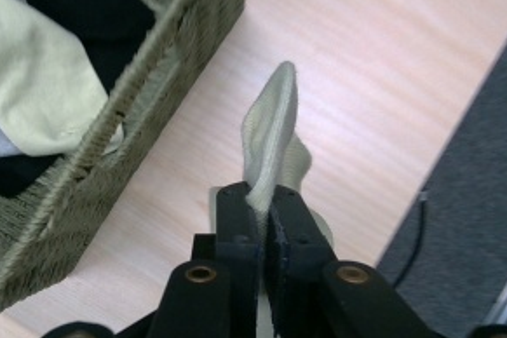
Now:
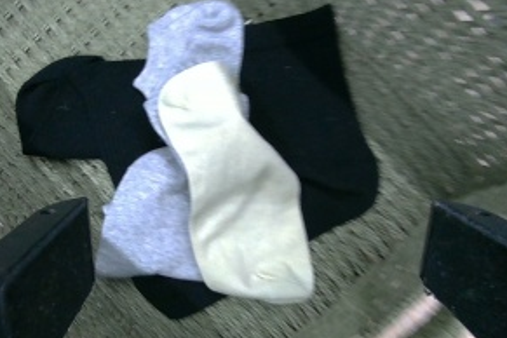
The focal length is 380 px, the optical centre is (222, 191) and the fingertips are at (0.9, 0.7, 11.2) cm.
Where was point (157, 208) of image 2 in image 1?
out of view
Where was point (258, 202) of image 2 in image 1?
[47, 67]
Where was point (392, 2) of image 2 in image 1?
out of view
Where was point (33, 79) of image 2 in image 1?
out of view
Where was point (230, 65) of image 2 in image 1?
out of view
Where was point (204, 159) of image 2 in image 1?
out of view
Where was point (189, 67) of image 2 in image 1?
out of view
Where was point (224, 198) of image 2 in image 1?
[5, 64]
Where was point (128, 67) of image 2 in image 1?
out of view
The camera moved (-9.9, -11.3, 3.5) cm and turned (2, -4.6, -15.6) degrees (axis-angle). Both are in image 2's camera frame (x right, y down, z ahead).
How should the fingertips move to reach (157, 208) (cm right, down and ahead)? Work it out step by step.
Same point in image 1: out of view, so can't triangulate
Depth: about 23.8 cm
Right of the camera = (x - centre x) * depth / focal length = (157 - 222) * 23.8 / 380 = -4.1 cm
Down from the camera = (y - centre y) * depth / focal length = (208 - 191) * 23.8 / 380 = 1.1 cm
Offset = (right, down, depth) - fingertips = (-4.1, 1.1, 23.8) - (0.9, 0.7, 11.2) = (-5.0, 0.4, 12.6) cm
Between the fingers? no
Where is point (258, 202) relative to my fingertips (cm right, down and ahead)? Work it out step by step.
Same point in image 1: (47, 67)
Lens distortion: small
Corrected for the turn = (47, 67) rotated by (-2, 4.6, 15.6) degrees = (120, 48)
Disparity in y = 48 - 202 = -154 px
Pixels from centre = 48 - 191 = -143 px
Depth = (focal length * move down - pixels from centre * move ahead) / disparity = (380 * (-11.3) - (-143) * 3.5) / (-154) = (-4294 - (-500.5)) / (-154) = -3793.5 / (-154) = 24.6 cm
Right of the camera = (x - centre x) * depth / focal length = (258 - 222) * 24.6 / 380 = 2.3 cm
Down from the camera = (y - centre y) * depth / focal length = (202 - 191) * 24.6 / 380 = 0.7 cm
Offset = (right, down, depth) - fingertips = (2.3, 0.7, 24.6) - (0.9, 0.7, 11.2) = (1.4, 0.0, 13.4) cm
Between the fingers? no
